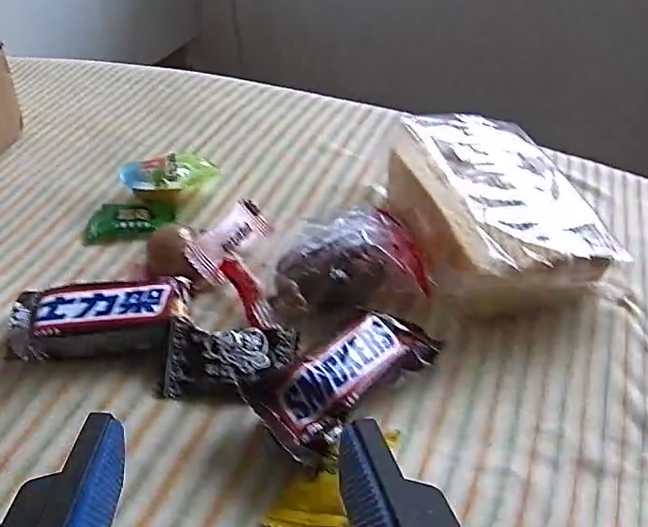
Give me the range from the camera to the point at [504, 66]. Report lengths in cm.

~68.2 cm

What's the distance between the point at [115, 45] and the point at [170, 467] in cm?

~62.5 cm

I'd like to know how much farther the point at [115, 45] is than the point at [170, 467] from where the camera is. Report lengths in cm.

~48.0 cm

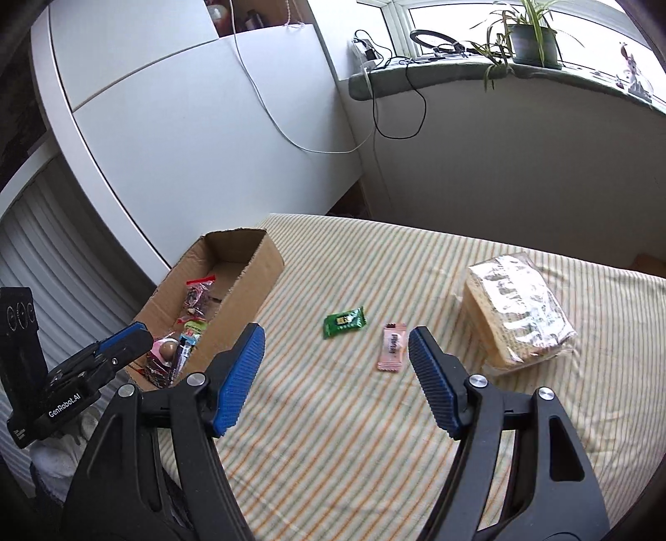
Give me the range from the camera to the point at [410, 134]. Report lengths in cm.

~59.6 cm

What's the distance between the point at [538, 329] and the point at [303, 201] in cm?

~56.1 cm

I'd like to know how much farther the point at [401, 113] is than the point at [126, 261] from where the camera is. Report lengths in cm.

~17.2 cm

